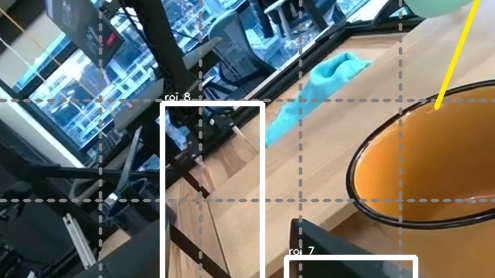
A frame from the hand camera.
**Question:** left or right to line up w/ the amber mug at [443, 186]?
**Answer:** right

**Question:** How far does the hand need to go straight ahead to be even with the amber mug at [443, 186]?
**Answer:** about 12.2 centimeters

